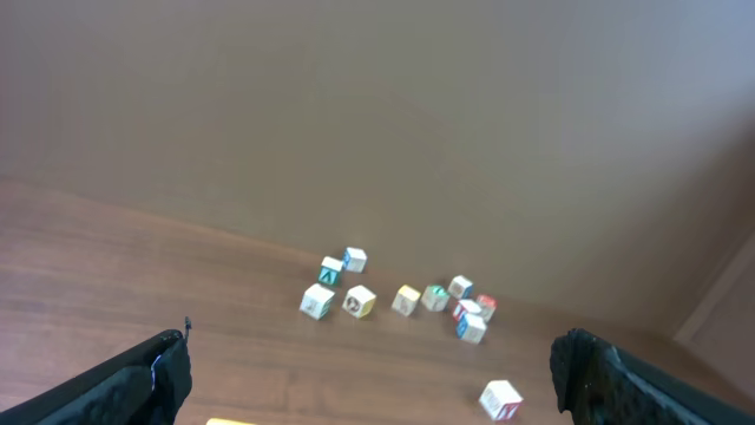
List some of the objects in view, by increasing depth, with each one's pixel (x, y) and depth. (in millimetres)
white letter cube: [499, 399]; 438 mm
white letter cube: [316, 300]; 487 mm
white letter cube: [359, 301]; 524 mm
white letter cube: [471, 328]; 574 mm
white letter cube: [330, 269]; 575 mm
white letter cube: [406, 300]; 580 mm
white letter cube: [463, 307]; 617 mm
white letter cube: [434, 298]; 623 mm
white letter cube: [354, 259]; 639 mm
white letter cube: [487, 305]; 662 mm
white letter cube: [460, 287]; 700 mm

